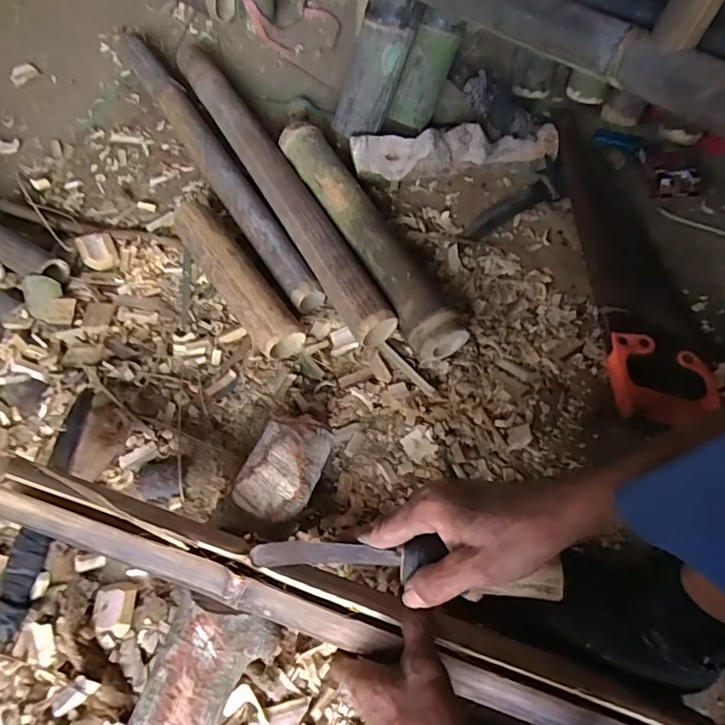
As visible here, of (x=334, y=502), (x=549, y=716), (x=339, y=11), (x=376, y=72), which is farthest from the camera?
(x=339, y=11)

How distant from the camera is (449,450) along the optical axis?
0.585m

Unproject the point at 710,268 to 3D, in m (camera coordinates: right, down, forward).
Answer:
(0.477, -0.129, 0.707)

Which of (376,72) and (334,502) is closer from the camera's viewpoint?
(334,502)

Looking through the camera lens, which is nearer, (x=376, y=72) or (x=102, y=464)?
(x=102, y=464)

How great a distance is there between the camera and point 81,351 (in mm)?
642

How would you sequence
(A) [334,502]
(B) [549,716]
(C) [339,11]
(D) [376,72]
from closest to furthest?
(B) [549,716]
(A) [334,502]
(D) [376,72]
(C) [339,11]

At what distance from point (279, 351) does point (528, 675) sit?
0.418m

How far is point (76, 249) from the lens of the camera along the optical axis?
0.701m

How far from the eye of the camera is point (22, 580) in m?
0.510

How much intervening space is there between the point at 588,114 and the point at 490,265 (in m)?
0.347

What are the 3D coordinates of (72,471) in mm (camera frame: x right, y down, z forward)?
(-318, 119, 566)

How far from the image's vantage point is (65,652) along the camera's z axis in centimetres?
48.3

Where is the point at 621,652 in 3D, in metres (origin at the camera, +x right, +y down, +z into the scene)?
(0.220, 0.246, 0.438)

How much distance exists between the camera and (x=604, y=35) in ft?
1.883

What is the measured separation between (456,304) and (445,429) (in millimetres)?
168

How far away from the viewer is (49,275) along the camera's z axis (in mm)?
665

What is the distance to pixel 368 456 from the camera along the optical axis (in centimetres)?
58.7

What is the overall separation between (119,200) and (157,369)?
0.313 meters

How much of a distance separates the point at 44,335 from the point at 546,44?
2.321ft

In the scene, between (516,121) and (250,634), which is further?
(516,121)

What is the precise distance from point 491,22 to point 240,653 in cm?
74.2

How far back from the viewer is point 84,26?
1013mm
